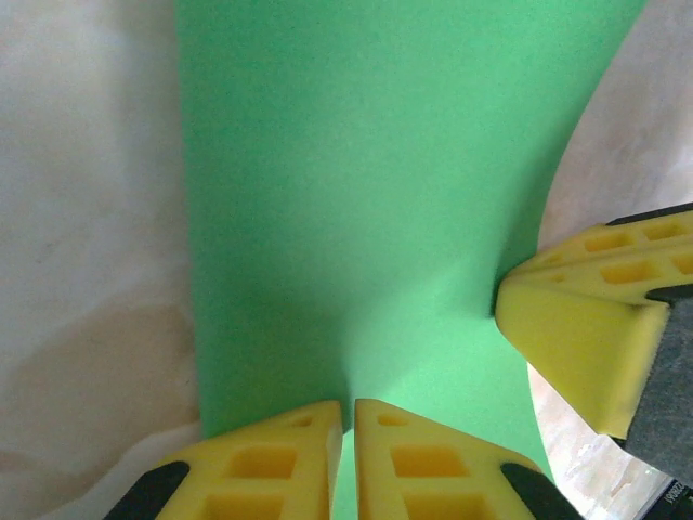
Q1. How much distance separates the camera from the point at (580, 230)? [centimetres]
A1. 12.9

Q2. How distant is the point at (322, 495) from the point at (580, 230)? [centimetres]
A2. 11.2

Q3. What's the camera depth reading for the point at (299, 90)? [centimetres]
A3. 6.4

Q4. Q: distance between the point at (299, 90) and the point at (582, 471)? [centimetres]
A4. 22.5

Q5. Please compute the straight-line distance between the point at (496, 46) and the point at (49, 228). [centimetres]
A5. 8.4

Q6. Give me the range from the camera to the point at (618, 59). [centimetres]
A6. 11.3

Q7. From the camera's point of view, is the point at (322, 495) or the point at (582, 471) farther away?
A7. point at (582, 471)

